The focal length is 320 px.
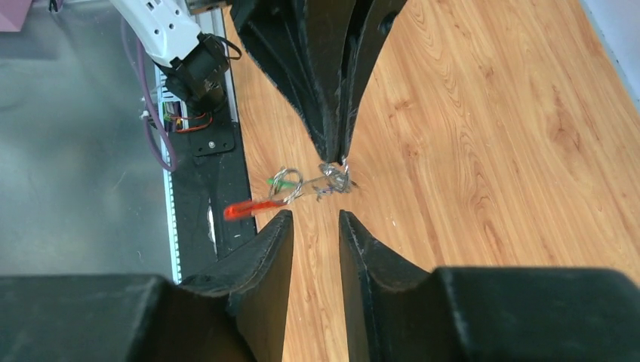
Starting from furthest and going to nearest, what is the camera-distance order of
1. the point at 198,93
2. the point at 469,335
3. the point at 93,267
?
the point at 93,267 → the point at 198,93 → the point at 469,335

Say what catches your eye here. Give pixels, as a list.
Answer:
- keyring (302, 185)

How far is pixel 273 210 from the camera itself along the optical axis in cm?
51.0

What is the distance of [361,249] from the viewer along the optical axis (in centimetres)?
9.5

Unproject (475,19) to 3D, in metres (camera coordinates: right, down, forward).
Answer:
(0.311, -0.312, 0.626)

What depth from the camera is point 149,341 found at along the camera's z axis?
0.032 metres

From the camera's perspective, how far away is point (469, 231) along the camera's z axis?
0.510 m

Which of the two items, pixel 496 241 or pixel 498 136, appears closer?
pixel 496 241

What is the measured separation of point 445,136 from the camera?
0.555 metres

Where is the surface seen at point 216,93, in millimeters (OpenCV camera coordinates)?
(-158, -135, 510)

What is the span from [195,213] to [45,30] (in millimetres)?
452

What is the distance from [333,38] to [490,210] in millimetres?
506

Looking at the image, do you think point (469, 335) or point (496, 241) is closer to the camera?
point (469, 335)

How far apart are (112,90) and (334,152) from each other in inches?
21.71

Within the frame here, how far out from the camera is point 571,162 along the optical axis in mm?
549

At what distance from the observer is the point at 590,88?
1.942 feet

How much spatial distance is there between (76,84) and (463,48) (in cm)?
69.9

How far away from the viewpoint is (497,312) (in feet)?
0.104
